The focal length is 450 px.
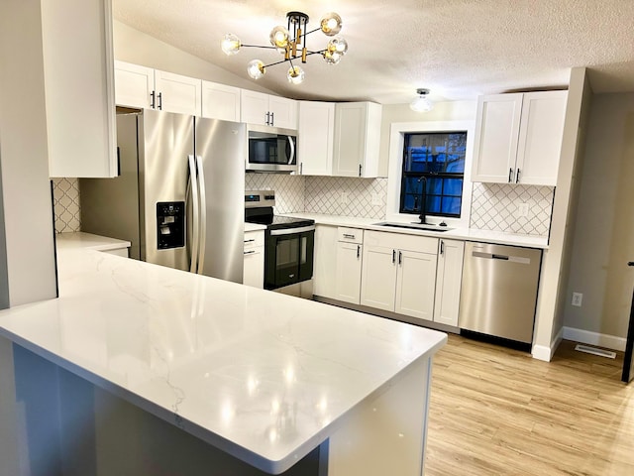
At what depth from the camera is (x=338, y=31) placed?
236 cm

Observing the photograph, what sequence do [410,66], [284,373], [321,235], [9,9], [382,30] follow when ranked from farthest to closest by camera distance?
[321,235], [410,66], [382,30], [9,9], [284,373]

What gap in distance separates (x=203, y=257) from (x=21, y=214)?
199 centimetres

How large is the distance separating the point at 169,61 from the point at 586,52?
3.17 metres

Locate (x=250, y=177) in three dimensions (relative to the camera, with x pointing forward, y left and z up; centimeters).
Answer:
(462, 68, 62)

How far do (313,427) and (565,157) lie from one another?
3.26 m

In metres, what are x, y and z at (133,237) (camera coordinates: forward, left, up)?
(3.13, 1.27, 0.00)

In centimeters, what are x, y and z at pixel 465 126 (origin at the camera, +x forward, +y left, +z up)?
(434, -142, 107)

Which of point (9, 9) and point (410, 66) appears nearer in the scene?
point (9, 9)

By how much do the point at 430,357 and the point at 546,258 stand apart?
256cm

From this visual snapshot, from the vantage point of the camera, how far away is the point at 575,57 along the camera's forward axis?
10.0ft

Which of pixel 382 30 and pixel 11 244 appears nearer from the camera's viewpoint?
pixel 11 244

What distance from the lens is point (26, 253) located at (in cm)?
151

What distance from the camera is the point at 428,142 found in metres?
4.66

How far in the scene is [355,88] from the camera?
14.4 feet

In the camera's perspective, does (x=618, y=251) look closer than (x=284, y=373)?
No

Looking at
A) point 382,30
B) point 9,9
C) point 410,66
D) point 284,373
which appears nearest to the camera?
point 284,373

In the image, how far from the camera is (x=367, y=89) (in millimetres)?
4352

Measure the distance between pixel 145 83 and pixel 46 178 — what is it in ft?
7.03

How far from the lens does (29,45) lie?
4.72ft

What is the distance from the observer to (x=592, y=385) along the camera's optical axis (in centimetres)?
318

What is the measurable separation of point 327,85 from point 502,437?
331 centimetres

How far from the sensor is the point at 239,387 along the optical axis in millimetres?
1025
